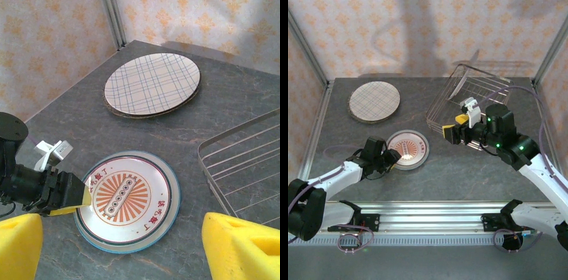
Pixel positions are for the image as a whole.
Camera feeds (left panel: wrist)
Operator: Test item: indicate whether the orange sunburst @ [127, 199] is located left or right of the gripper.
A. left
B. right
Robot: B.
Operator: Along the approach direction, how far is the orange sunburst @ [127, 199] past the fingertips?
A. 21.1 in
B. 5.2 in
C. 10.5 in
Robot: C.
